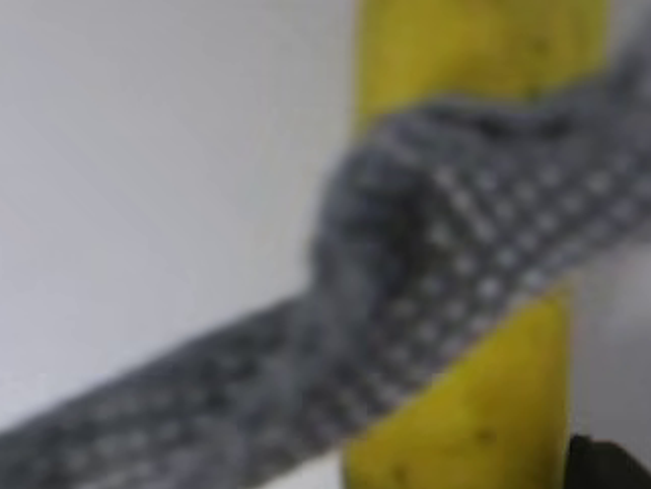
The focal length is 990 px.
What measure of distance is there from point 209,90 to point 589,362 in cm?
7.4

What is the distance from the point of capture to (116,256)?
168 mm

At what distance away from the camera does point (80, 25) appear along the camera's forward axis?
0.162m

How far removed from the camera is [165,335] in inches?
6.64

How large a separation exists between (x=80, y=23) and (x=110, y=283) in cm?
4.2

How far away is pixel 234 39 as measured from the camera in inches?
6.23

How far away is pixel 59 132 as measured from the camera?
0.166 m

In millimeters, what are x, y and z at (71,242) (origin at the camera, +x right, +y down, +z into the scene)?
(-42, 0, 169)

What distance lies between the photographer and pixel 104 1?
0.161 metres

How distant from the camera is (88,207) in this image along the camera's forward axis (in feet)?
0.549

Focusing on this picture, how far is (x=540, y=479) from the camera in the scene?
12.6cm

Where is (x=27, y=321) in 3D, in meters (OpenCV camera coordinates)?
(-0.051, 0.013, 0.172)

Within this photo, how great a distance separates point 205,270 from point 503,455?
0.206 ft

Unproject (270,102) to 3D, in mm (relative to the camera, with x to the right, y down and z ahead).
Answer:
(-8, -22, 158)

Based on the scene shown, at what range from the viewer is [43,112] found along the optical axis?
0.166 meters

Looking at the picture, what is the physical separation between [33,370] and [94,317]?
0.015 metres
